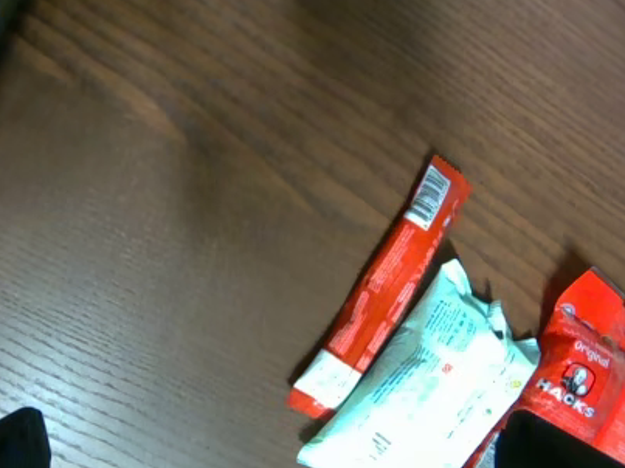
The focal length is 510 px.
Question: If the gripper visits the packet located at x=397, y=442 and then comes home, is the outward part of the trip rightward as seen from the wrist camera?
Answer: Yes

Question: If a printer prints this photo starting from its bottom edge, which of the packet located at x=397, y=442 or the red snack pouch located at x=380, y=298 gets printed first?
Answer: The packet

